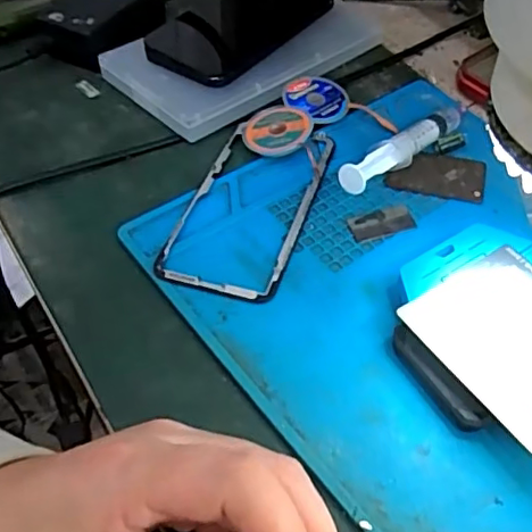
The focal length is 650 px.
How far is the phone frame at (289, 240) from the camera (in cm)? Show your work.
Edges: (317, 133), (245, 301)
Physical span ≈ 10.9 cm
Apparent span = √((317 − 245)² + (301 − 133)²) = 183 px
Depth = focal length × physical span / apparent span = 650 × 10.9 / 183 = 38.7 cm
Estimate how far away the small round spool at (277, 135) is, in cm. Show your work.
Edges: (240, 127), (314, 127)
Physical span ≈ 4.8 cm
Apparent span = 314 − 240 = 74 px
Depth = focal length × physical span / apparent span = 650 × 4.8 / 74 = 42.2 cm
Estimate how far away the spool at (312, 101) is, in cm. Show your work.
Edges: (282, 101), (349, 101)
Physical span ≈ 4.7 cm
Apparent span = 349 − 282 = 67 px
Depth = focal length × physical span / apparent span = 650 × 4.7 / 67 = 45.6 cm
